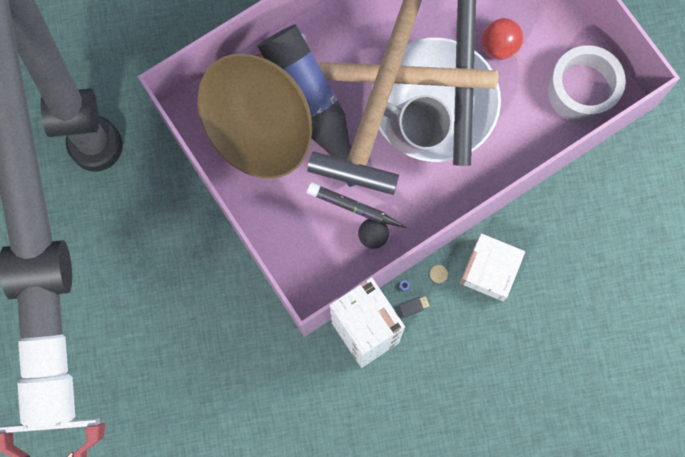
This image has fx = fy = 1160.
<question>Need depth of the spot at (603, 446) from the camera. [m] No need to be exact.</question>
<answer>1.6 m.</answer>
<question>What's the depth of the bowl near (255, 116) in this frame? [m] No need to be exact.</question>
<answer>1.6 m.</answer>
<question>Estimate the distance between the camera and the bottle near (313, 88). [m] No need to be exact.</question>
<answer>1.6 m.</answer>
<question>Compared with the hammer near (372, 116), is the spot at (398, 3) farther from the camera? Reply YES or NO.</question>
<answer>YES.</answer>
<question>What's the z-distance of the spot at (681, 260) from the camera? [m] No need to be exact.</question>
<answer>1.6 m.</answer>
